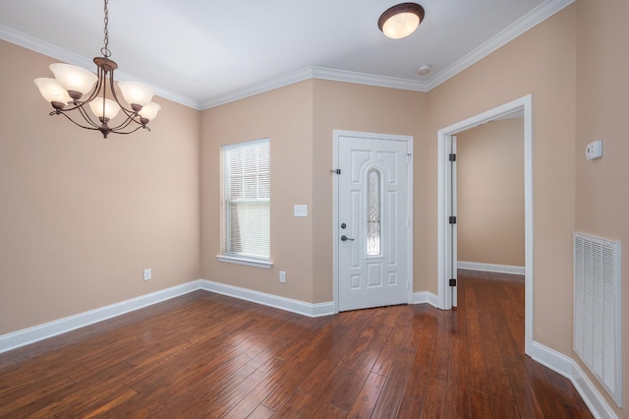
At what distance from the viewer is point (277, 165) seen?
3.15 m

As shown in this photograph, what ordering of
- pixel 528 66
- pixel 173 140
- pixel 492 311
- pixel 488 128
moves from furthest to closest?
pixel 488 128, pixel 173 140, pixel 492 311, pixel 528 66

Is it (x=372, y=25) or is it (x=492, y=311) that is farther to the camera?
(x=492, y=311)

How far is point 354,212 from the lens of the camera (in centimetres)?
303

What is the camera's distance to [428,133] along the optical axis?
10.5 feet

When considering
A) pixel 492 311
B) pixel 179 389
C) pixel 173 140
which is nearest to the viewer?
pixel 179 389

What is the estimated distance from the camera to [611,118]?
1421 mm

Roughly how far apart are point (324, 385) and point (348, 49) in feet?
9.81

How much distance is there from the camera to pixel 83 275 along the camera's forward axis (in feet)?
8.77

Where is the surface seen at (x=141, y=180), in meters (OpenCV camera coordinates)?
(-2.22, -0.37, 3.16)

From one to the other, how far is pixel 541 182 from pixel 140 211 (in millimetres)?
4242

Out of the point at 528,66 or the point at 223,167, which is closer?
the point at 528,66

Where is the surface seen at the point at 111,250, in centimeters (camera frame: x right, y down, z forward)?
(-237, 48, 289)

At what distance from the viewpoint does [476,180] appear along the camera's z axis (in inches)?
188

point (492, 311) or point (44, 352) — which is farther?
point (492, 311)

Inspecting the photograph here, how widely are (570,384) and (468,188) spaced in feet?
12.1

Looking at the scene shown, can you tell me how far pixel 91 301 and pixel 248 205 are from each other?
2.03 meters

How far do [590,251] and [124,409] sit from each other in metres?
3.14

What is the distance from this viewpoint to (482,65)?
8.18 ft

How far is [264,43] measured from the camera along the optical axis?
2.42m

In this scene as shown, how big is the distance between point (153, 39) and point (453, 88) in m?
3.17

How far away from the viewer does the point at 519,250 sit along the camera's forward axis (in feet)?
14.8

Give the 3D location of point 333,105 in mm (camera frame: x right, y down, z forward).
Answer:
(228, -1236, 2943)
